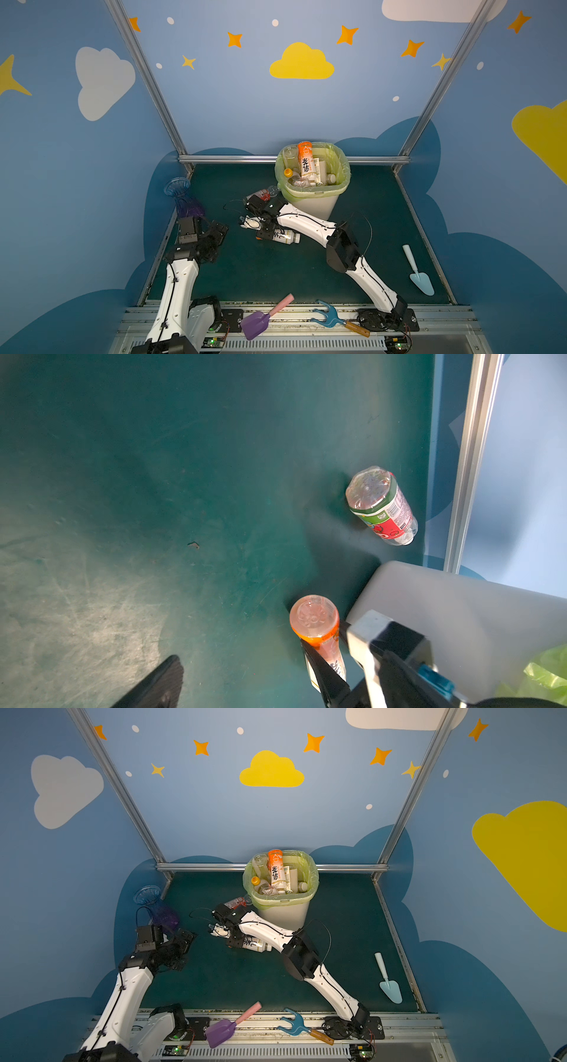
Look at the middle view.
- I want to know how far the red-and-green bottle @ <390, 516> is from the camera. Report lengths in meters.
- About 0.262 meters.
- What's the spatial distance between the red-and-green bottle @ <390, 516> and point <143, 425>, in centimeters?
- About 27.2 centimeters.
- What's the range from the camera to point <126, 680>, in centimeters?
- 15.9 centimeters.
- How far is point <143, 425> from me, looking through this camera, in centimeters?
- I'd estimate 12.7 centimeters.
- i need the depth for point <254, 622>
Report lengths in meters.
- It's about 0.232 meters away.
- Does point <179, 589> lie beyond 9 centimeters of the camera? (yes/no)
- Yes.
